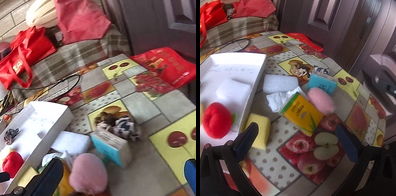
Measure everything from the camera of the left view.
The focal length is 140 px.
What distance is the door at (x=184, y=6) from the camera at?
[A] 1314 millimetres
[B] 431 millimetres
[C] 752 millimetres
[D] 246 millimetres

[B] 431 millimetres

i need the depth for the patterned scrunchie at (x=126, y=128)
[A] 246 millimetres
[B] 144 millimetres
[C] 85 millimetres

[A] 246 millimetres

Find out if the surface at (x=23, y=81) is farther than 300 millimetres from the camera
[A] Yes
[B] No

[A] Yes

How far apart, point to point, are the surface at (x=70, y=125) and the blue pack at (x=112, y=147)?
[A] 92 millimetres
[B] 197 millimetres

[B] 197 millimetres

please estimate depth for the pink plush at (x=88, y=177)
[A] 97 millimetres
[B] 188 millimetres

[B] 188 millimetres

As seen in the photo, which lies farther from the camera: the blue pack at (x=112, y=147) or the surface at (x=32, y=79)?
[A] the blue pack at (x=112, y=147)
[B] the surface at (x=32, y=79)

[B] the surface at (x=32, y=79)

Looking at this photo, is the surface at (x=70, y=125) or the surface at (x=56, y=44) farther from where the picture was taken?
[A] the surface at (x=56, y=44)
[B] the surface at (x=70, y=125)

[A] the surface at (x=56, y=44)

